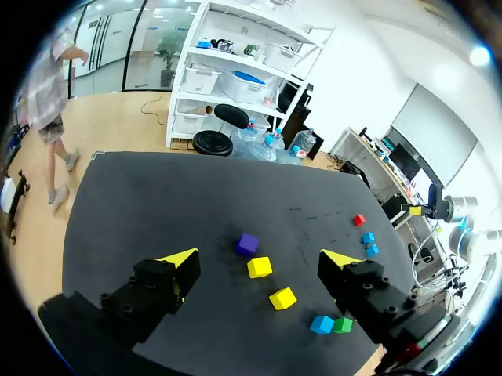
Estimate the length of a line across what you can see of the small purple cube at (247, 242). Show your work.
Real span ≈ 3.8 cm
Opposite edges: (243, 255), (251, 235)
Span in pixels = √((251 - 243)² + (255 - 235)²) = 22 px
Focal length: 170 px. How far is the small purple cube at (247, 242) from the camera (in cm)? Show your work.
Distance = focal length · real span / span in pixels = 170 · 3.8 / 22 = 29.4 cm
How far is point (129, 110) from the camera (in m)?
1.532
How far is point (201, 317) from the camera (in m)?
0.182
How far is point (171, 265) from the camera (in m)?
0.070
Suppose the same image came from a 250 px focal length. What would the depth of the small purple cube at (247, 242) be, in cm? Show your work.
Distance = focal length · real span / span in pixels = 250 · 3.8 / 22 = 43.2 cm
